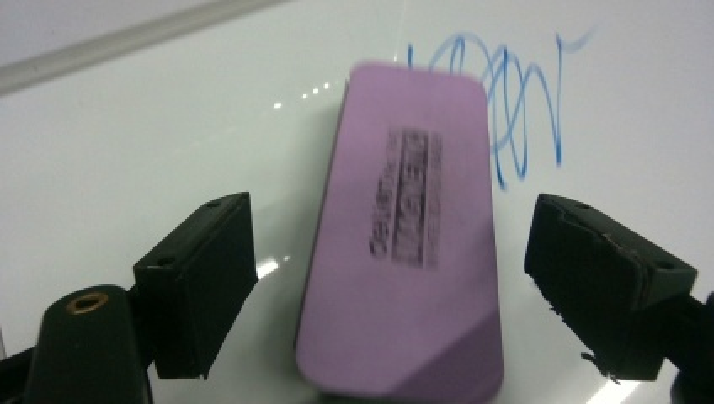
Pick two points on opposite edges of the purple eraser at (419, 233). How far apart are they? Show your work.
Physical size ≈ 5.0 cm
Opposite edges: (319, 227), (493, 239)
Size in pixels = √((493 - 319)² + (239 - 227)²) = 174 px
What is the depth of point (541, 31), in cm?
19.9
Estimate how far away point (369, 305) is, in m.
0.094
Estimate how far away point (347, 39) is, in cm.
18.5
